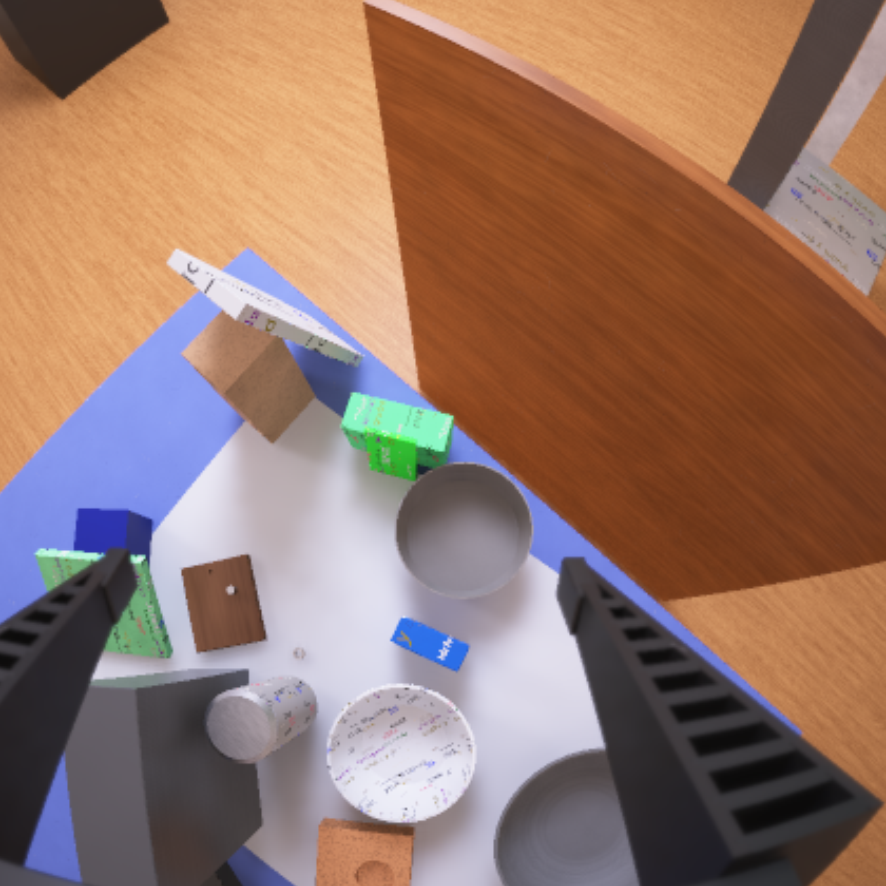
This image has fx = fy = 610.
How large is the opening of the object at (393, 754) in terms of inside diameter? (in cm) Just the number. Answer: 11.2
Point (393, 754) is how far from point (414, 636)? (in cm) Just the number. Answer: 11.6
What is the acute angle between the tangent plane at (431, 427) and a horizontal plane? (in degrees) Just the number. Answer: 0
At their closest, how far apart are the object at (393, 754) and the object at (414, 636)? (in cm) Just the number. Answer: 2.2
